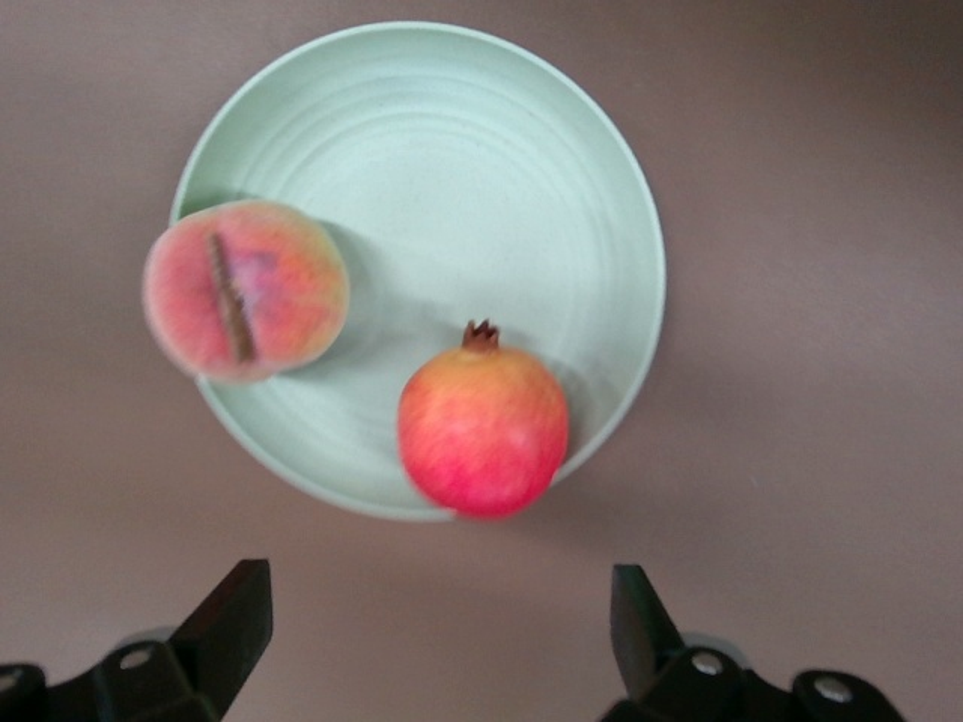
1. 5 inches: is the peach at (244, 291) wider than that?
No.
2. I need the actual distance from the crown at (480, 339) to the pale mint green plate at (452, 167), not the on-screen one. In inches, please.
3.3 inches.
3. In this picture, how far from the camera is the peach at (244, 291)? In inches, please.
8.7 inches.
